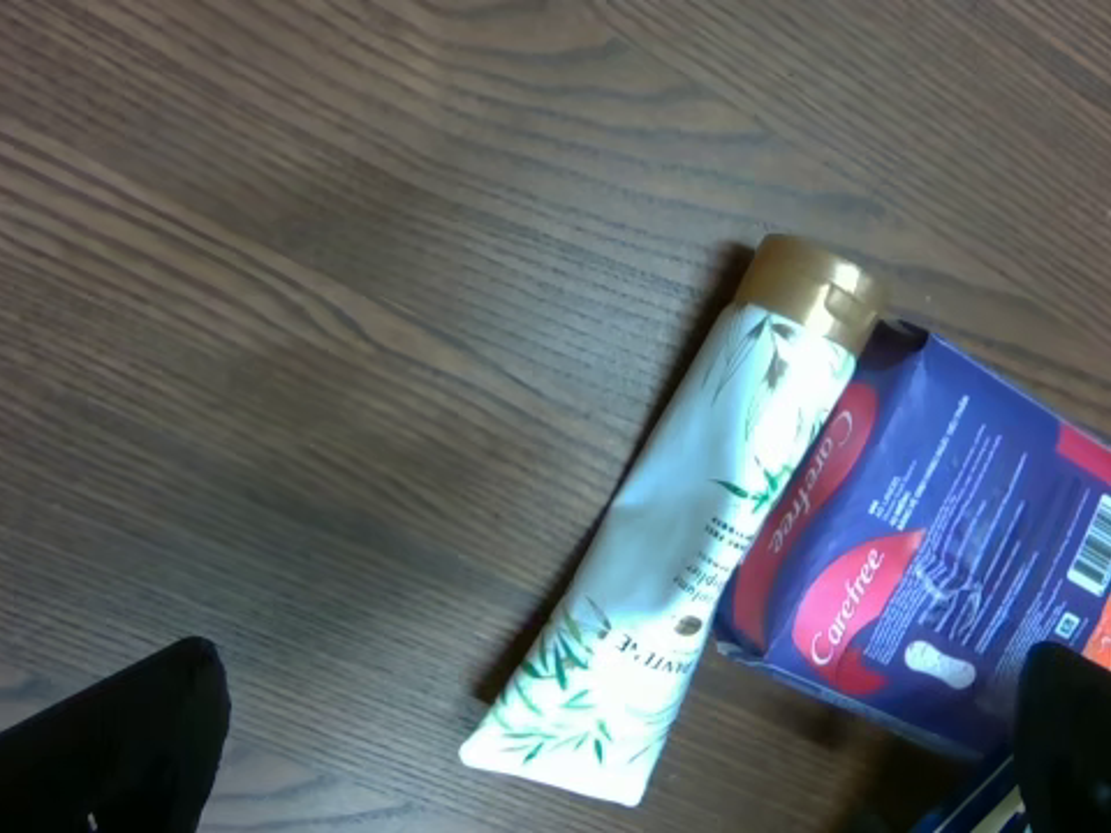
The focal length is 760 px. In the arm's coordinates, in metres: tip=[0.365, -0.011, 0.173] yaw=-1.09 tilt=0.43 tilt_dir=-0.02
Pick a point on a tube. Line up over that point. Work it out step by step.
Tube: at (572, 732)
Spot straight below the gripper: (496, 469)
Error right in the picture ≈ 0.024 m
Error up in the picture ≈ -0.089 m
Picture right, in the arm's axes = (cos(yaw), sin(yaw)) = (cos(-1.09), sin(-1.09)) = (0.462, -0.887)
Picture up, in the arm's axes = (-sin(yaw), cos(yaw)) = (0.887, 0.462)
Move = error right × picture right + error up × picture up = 0.024 × (0.462, -0.887) + (-0.089) × (0.887, 0.462) = (-0.068, -0.062) m
Target = tip + move = (0.365, -0.011) + (-0.068, -0.062) = (0.297, -0.073) m
Length of the move = √((-0.068)² + (-0.062)²) = 0.092 m
Lined up before the move (within 0.02 m)? 0.092 ≥ 0.02, so no
